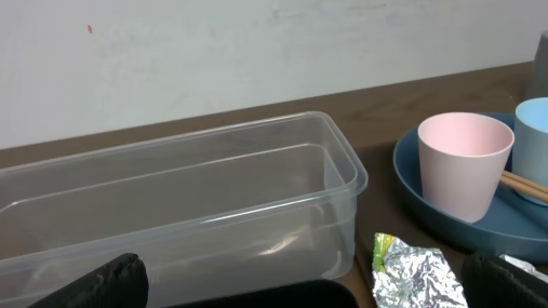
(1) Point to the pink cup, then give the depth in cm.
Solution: column 464, row 162, 25.9 cm
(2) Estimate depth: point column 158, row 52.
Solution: 55.3 cm
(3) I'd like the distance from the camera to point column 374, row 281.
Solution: 24.3 cm
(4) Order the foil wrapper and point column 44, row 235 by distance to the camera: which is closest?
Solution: the foil wrapper
